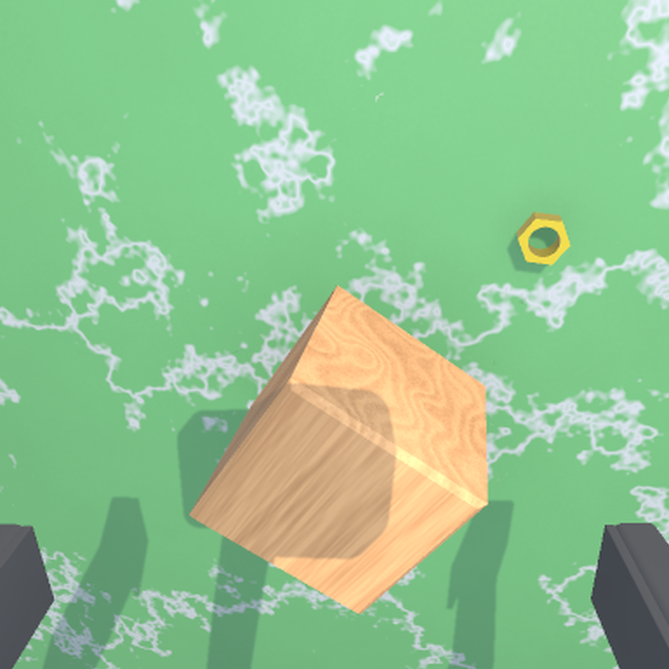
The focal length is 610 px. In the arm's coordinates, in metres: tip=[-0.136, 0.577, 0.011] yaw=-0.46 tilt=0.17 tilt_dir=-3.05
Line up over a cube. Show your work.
Cube: at (353, 457)
Going straight down, the gripper lands at: (337, 501)
Error right in the picture: about 0.003 m
Error up in the picture: about 0.012 m
Picture right, in the arm's axes = (cos(yaw), sin(yaw)) = (cos(-0.46), sin(-0.46)) = (0.896, -0.444)
Picture up, in the arm's axes = (-sin(yaw), cos(yaw)) = (0.444, 0.896)
Move = error right * picture right + error up * picture up = 0.003 * (0.896, -0.444) + 0.012 * (0.444, 0.896) = (0.008, 0.009) m
New position = tip + move = (-0.136, 0.577) + (0.008, 0.009) = (-0.128, 0.586) m
Distance to move = sqrt(0.008^2 + 0.009^2) = 0.012 m
Already lined up (within 0.02 m)? 0.012 < 0.02, so yes
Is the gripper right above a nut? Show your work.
Nut: at (548, 252)
Going straight down, the gripper lands at: (337, 501)
Error right in the picture: about 0.040 m
Error up in the picture: about 0.039 m
Picture right, in the arm's axes = (cos(yaw), sin(yaw)) = (cos(-0.46), sin(-0.46)) = (0.896, -0.444)
Picture up, in the arm's axes = (-sin(yaw), cos(yaw)) = (0.444, 0.896)
Move = error right * picture right + error up * picture up = 0.040 * (0.896, -0.444) + 0.039 * (0.444, 0.896) = (0.053, 0.017) m
New position = tip + move = (-0.136, 0.577) + (0.053, 0.017) = (-0.083, 0.594) m
Distance to move = sqrt(0.053^2 + 0.017^2) = 0.056 m
Lined up (within 0.02 m)? 0.056 >= 0.02, so no
